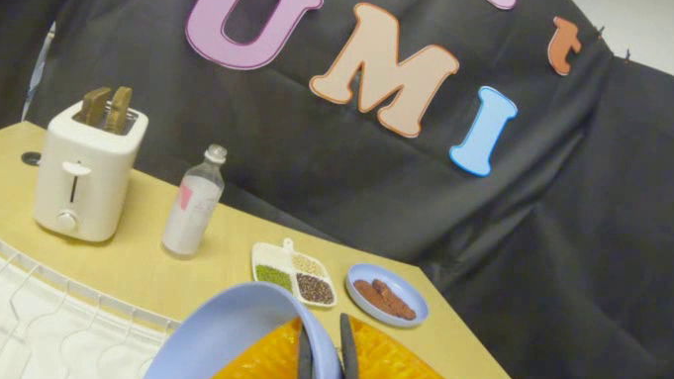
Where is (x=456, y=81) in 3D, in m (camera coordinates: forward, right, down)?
(0.812, 0.334, -0.343)

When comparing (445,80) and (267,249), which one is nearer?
(267,249)

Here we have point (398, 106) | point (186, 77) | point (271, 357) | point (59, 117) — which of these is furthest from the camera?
point (398, 106)

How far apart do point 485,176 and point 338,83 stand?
1.789 feet

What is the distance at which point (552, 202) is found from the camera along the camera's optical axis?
100.2 cm

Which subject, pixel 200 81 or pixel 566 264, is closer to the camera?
pixel 200 81

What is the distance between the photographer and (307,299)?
482 mm

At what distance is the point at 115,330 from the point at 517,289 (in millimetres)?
1151

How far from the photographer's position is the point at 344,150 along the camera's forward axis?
808 mm

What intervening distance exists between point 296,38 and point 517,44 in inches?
27.43

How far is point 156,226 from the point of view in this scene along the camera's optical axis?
0.470 metres

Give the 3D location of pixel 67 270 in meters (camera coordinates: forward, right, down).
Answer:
(0.286, -0.335, 0.117)

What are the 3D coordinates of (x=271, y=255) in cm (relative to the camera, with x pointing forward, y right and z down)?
(54.6, -11.3, 13.3)

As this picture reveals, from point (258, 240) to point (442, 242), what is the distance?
2.017 ft

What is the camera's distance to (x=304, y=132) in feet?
2.518

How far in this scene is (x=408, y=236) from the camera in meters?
0.907

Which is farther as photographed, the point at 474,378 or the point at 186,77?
the point at 186,77

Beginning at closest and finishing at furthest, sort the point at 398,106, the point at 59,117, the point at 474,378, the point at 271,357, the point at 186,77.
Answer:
the point at 271,357, the point at 59,117, the point at 474,378, the point at 186,77, the point at 398,106

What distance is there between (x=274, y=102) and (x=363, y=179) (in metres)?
0.322

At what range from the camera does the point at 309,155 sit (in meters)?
0.793

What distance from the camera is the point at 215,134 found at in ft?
2.367

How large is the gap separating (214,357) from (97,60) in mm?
802

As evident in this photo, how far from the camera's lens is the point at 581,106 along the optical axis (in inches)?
36.83
